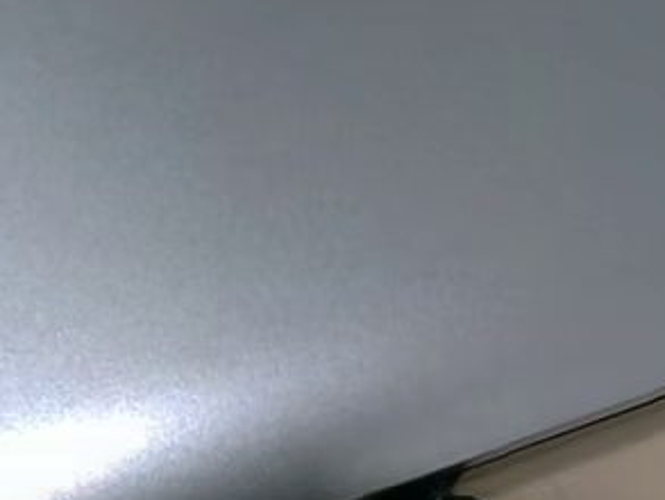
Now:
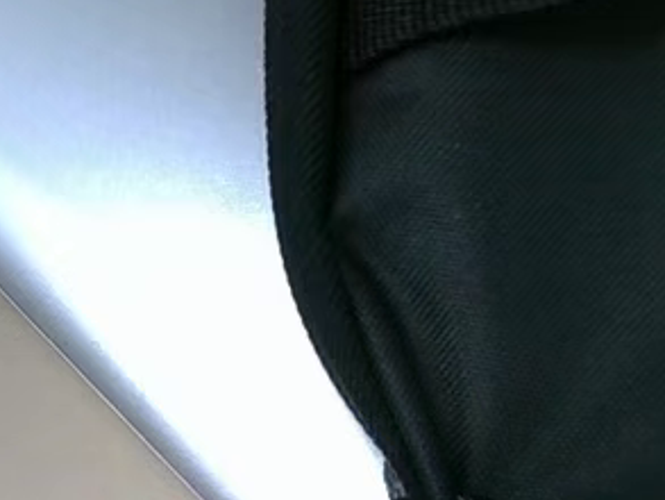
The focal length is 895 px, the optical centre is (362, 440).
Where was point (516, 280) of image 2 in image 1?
out of view
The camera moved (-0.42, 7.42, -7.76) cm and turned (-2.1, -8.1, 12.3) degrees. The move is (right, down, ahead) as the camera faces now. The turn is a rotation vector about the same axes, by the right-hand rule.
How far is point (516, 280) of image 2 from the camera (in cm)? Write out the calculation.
Match in image 1: out of view, so can't triangulate
Depth by eye ≈ 9.8 cm
